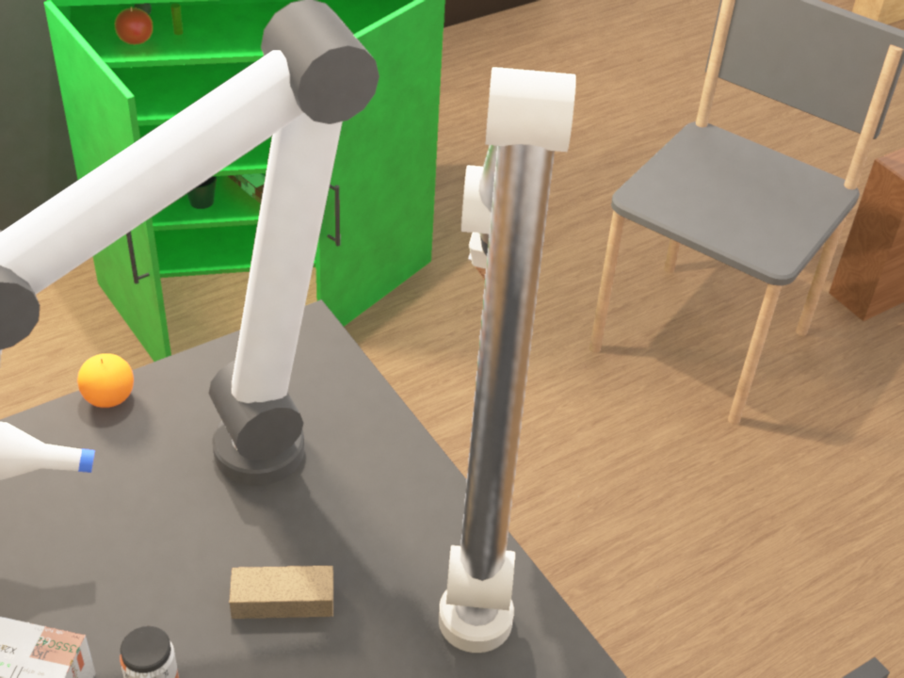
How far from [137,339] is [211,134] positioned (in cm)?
168.9

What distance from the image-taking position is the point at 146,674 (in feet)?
5.085

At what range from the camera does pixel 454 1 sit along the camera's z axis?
412.8cm

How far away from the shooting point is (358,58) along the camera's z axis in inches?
58.03

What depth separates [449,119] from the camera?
380.6 cm

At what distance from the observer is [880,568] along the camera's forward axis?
8.842 ft

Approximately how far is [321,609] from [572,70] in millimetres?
2675

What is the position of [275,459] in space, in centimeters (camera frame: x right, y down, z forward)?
(-26.0, 17.7, 188.0)

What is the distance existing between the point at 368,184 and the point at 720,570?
115.5cm

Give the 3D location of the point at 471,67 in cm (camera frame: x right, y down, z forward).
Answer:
(6.1, -85.6, 401.7)

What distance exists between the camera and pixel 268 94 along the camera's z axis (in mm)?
1477

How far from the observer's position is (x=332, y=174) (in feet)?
9.143

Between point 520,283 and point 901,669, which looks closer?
point 520,283

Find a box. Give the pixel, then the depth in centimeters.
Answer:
(282, 591), 170.9 centimeters

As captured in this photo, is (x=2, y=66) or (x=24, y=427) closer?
(x=24, y=427)

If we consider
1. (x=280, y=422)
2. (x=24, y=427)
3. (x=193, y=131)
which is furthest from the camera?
(x=24, y=427)

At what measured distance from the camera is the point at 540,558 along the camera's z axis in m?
2.668

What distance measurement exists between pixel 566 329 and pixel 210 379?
1324mm
